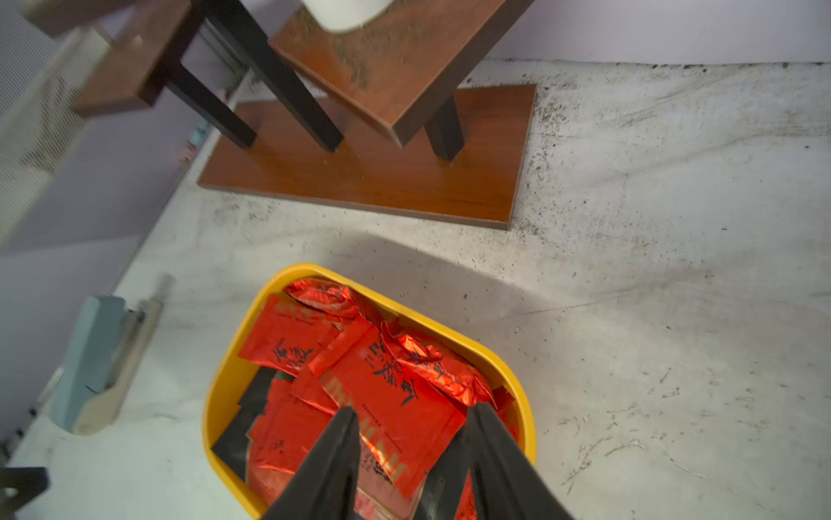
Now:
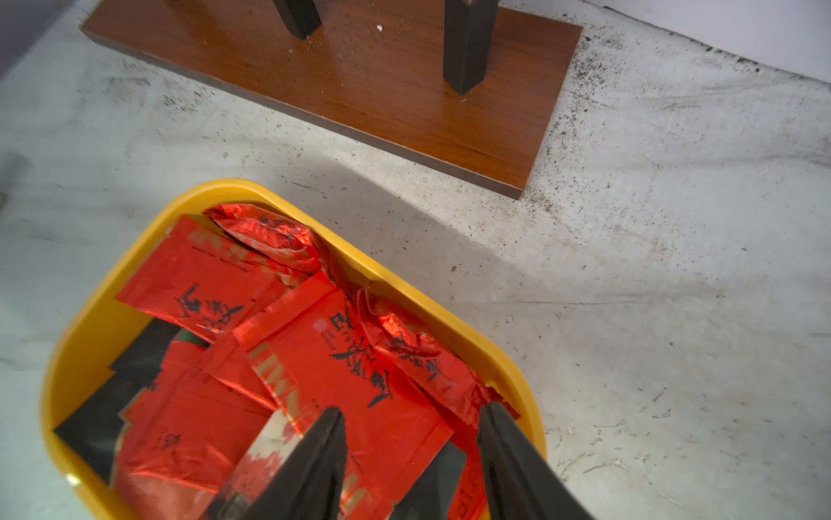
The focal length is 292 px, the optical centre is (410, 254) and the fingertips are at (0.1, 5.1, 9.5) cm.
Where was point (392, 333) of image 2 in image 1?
[409, 349]
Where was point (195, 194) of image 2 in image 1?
[276, 279]
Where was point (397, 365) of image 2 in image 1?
[418, 374]
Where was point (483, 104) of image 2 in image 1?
[467, 164]
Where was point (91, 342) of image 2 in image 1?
[226, 388]
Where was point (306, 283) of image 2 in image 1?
[351, 325]
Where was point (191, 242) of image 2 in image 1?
[277, 311]
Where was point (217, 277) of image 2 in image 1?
[295, 331]
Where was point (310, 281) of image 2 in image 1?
[354, 323]
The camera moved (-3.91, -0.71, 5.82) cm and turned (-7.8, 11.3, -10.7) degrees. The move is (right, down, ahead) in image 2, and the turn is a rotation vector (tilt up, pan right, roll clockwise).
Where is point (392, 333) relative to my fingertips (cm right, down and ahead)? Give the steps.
In image 1: (409, 349)
Lens distortion: small
Without the rotation = (409, 349) rotated by (7.8, -11.3, 10.7) degrees = (338, 301)
Disparity in x = 338 − 392 = -54 px
Pixels from centre = 338 − 410 = -72 px
Depth = (focal length × move right − pixels from centre × move ahead) / disparity = (292 × (-3.91) − (-72) × 5.82) / (-54) = (-1141.72 − (-419.04)) / (-54) = -722.68 / (-54) = 13.4 cm
Right of the camera ≈ -0.8 cm
Down from the camera ≈ 3.4 cm
From the fingertips = (right, down, depth) − fingertips = (-0.8, 3.4, 13.4) − (0.1, 5.1, 9.5) = (-0.9, -1.7, 3.9) cm
Between the fingers? no
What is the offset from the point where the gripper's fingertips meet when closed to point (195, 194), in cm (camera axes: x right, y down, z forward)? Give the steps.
In image 1: (276, 279)
Lens distortion: small, but non-square pixels can throw off triangulation
Estimated depth ≈ 17.6 cm
Right of the camera ≈ -13.0 cm
Down from the camera ≈ -3.3 cm
From the fingertips = (right, down, depth) − fingertips = (-13.0, -3.3, 17.6) − (0.1, 5.1, 9.5) = (-13.1, -8.4, 8.1) cm
Between the fingers? no
